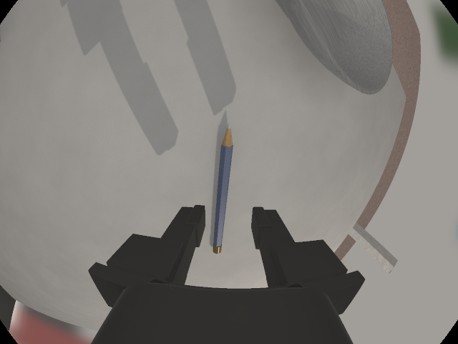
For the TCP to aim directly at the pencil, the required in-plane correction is 0.2 inches left and 0.5 inches up.
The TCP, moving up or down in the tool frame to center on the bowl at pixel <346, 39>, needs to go 6.3 inches up.
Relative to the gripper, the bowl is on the right.
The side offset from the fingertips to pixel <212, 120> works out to 0.4 inches left.
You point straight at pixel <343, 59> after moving 4.2 inches right and 5.2 inches up.
